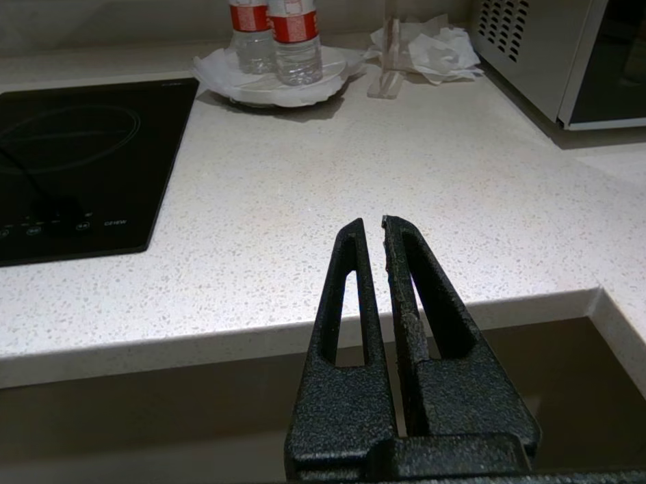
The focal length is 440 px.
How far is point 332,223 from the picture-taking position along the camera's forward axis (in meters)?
0.44

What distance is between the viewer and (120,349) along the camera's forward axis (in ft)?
1.14

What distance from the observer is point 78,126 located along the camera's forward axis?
61.9 cm

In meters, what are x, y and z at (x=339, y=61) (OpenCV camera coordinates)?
(0.025, -0.273, 0.668)

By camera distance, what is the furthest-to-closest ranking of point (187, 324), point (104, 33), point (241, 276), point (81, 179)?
point (104, 33)
point (81, 179)
point (241, 276)
point (187, 324)

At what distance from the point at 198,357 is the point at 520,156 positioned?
0.42m

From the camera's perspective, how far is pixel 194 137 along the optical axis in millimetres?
589

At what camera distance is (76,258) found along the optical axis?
0.42 m

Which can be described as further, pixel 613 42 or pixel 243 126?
pixel 243 126

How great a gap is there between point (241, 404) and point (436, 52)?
22.71 inches

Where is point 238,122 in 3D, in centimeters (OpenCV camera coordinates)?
(-11.6, -16.5, 61.9)

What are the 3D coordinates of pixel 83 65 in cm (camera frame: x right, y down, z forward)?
(-40.1, -29.6, 76.4)

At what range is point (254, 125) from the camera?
609 millimetres

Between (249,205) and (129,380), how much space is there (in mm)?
201

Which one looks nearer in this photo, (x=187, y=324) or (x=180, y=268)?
(x=187, y=324)

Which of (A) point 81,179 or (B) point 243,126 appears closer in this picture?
(A) point 81,179

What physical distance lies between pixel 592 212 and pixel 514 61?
0.28 metres

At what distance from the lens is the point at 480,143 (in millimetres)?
541

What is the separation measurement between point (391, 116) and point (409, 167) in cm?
13.3

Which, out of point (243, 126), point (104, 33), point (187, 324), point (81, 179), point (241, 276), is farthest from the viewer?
point (104, 33)

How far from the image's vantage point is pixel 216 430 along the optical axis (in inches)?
19.40

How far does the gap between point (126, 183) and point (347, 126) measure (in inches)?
11.07

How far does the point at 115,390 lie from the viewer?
423mm
